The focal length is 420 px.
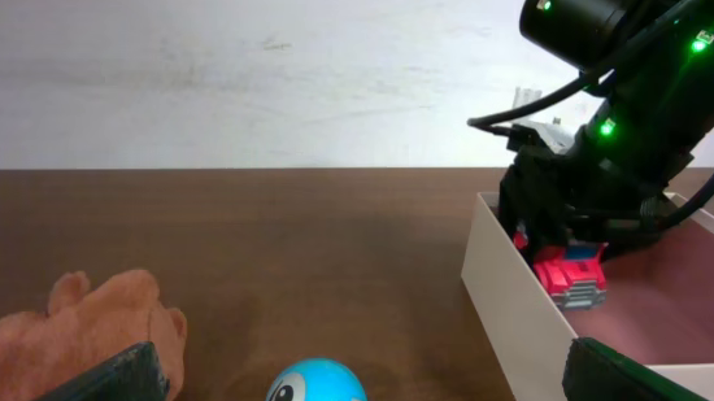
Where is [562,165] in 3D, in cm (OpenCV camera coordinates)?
(14.0, -2.4, 28.2)

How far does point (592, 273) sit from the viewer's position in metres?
0.301

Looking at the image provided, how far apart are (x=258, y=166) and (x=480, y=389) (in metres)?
0.433

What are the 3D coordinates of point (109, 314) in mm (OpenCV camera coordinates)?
(-136, 63, 233)

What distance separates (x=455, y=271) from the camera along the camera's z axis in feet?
1.355

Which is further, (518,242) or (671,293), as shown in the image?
(671,293)

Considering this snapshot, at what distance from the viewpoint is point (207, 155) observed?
1.954 ft

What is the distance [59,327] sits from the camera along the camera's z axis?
230mm

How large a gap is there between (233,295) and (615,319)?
1.101 feet

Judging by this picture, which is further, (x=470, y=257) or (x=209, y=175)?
(x=209, y=175)

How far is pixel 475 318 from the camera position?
1.167 feet

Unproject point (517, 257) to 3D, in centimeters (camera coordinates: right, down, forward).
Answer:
(10.9, 3.9, 28.3)

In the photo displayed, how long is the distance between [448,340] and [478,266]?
6.9 cm

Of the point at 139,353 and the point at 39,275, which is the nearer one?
the point at 139,353

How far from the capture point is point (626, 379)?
0.072 metres

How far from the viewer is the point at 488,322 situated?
335 millimetres

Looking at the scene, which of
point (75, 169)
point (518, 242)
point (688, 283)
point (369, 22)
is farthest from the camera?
point (75, 169)

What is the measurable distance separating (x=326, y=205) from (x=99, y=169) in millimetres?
324

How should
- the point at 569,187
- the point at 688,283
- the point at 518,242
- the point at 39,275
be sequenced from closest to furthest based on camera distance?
the point at 569,187 → the point at 518,242 → the point at 688,283 → the point at 39,275

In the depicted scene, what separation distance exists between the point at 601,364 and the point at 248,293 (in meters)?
0.330

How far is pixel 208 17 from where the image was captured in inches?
20.43

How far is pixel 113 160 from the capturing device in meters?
0.585

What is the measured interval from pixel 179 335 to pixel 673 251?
0.416 m
